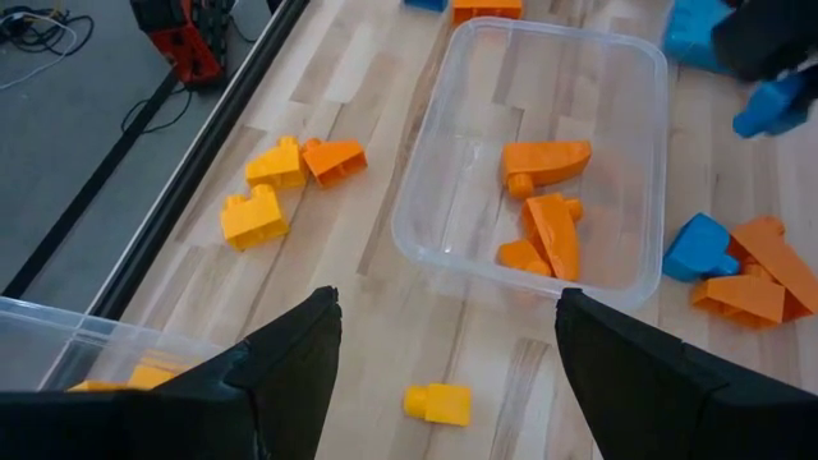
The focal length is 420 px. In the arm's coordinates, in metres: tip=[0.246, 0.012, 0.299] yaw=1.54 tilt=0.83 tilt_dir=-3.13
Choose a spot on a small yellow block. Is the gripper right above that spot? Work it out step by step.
Small yellow block: pixel (439, 403)
Going straight down, the gripper lands at: (439, 403)
Error right in the image ≈ -0.001 m
Error up in the image ≈ 0.001 m
Image right, in the arm's axes = (cos(yaw), sin(yaw)) = (cos(1.54), sin(1.54)) = (0.031, 1.000)
Image up, in the arm's axes = (-sin(yaw), cos(yaw)) = (-1.000, 0.031)
Move = error right * image right + error up * image up = -0.001 * (0.031, 1.000) + 0.001 * (-1.000, 0.031) = (-0.001, -0.001) m
Goal = tip + move = (0.246, 0.012) + (-0.001, -0.001) = (0.245, 0.011) m
Distance to move = sqrt((-0.001)^2 + (-0.001)^2) = 0.001 m
Lined up (within 0.02 m)? 0.001 < 0.02, so yes
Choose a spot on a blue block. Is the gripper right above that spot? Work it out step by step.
Blue block: pixel (697, 257)
Going straight down, the gripper lands at: (439, 403)
Error right in the image ≈ 0.251 m
Error up in the image ≈ 0.128 m
Image right, in the arm's axes = (cos(yaw), sin(yaw)) = (cos(1.54), sin(1.54)) = (0.031, 1.000)
Image up, in the arm's axes = (-sin(yaw), cos(yaw)) = (-1.000, 0.031)
Move = error right * image right + error up * image up = 0.251 * (0.031, 1.000) + 0.128 * (-1.000, 0.031) = (-0.120, 0.255) m
Goal = tip + move = (0.246, 0.012) + (-0.120, 0.255) = (0.126, 0.267) m
Distance to move = sqrt((-0.120)^2 + 0.255^2) = 0.282 m
Lined up (within 0.02 m)? 0.282 >= 0.02, so no
